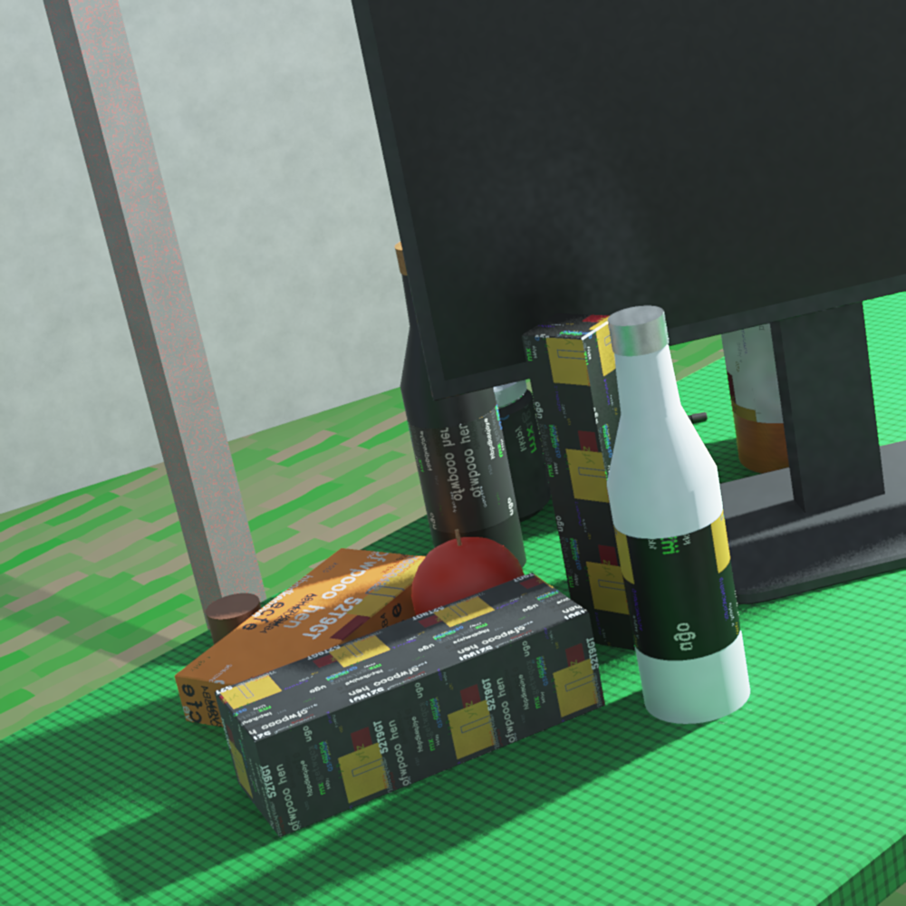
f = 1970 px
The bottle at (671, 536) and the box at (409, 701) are 17 cm apart.
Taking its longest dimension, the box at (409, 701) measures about 21 cm.
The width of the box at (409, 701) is 9 cm.
